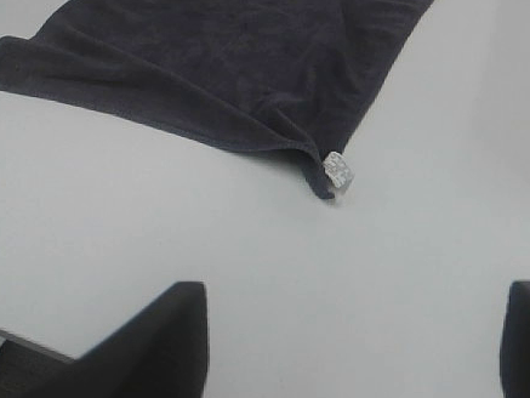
How far am I from the small white tag seen at (x=337, y=170), measured at the fingertips? I need it in m. Return JSON.
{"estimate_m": 0.341}
